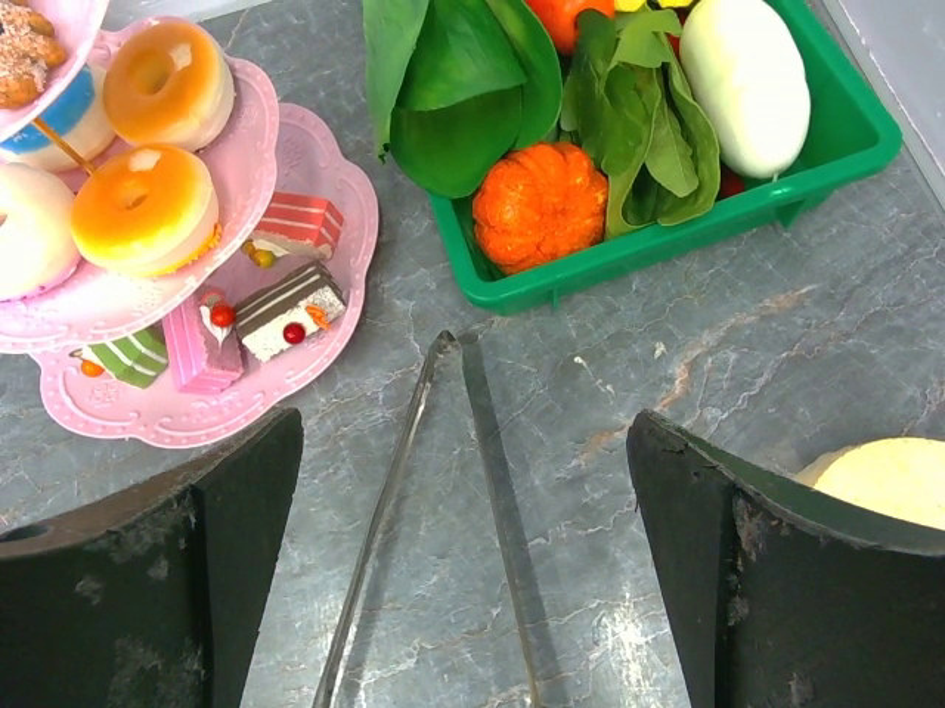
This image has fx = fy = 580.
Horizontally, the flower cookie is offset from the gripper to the left.
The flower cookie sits 19.9 centimeters from the camera.
